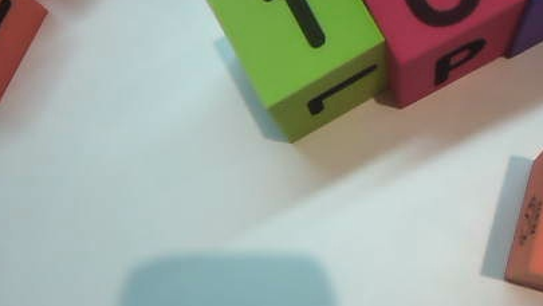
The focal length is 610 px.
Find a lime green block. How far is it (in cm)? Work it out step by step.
Position in the image: (302, 32)
Edges: (245, 70), (363, 2)
Span in pixels = √((363 - 245)² + (70 - 2)²) = 136 px
Real span ≈ 4.8 cm
Depth = focal length × real span / span in pixels = 610 × 4.8 / 136 = 21.5 cm
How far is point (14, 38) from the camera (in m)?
0.274
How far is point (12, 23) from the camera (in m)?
0.270
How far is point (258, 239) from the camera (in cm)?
26.0
